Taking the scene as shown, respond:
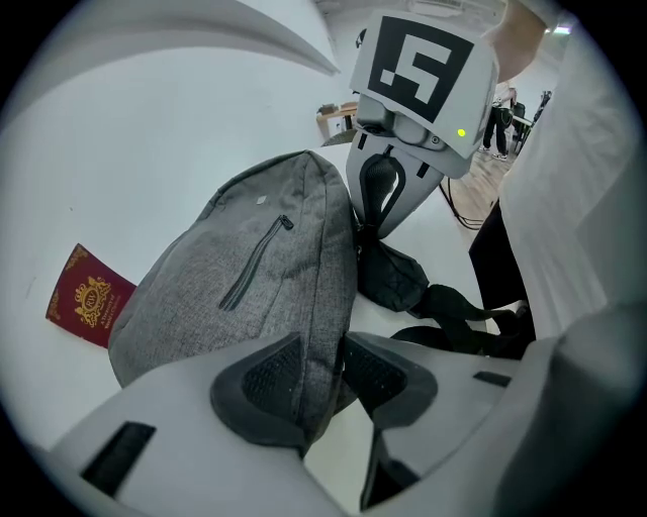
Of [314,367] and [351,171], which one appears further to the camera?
[351,171]

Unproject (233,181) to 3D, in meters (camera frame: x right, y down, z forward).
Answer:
(-0.210, -0.180, 0.303)

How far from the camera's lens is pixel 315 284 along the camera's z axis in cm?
12.9

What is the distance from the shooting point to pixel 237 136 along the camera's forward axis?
47.8cm

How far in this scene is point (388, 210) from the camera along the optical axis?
0.478 feet

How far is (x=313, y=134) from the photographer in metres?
1.25

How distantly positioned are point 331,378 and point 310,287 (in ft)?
0.25

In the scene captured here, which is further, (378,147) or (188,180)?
(188,180)

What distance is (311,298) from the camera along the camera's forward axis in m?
0.12

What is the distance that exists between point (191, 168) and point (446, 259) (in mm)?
640

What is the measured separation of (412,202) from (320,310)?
0.410ft

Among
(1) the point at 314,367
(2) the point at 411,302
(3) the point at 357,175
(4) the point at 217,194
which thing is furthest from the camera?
(4) the point at 217,194

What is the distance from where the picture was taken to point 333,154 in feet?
1.33

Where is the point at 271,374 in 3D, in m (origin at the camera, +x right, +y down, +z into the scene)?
(-0.028, 0.063, 0.069)

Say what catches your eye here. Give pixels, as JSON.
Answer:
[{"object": "red passport", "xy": [89, 296]}]

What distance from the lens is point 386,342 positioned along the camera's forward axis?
85mm

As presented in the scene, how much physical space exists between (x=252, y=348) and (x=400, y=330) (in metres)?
0.12

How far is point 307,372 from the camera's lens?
0.344ft
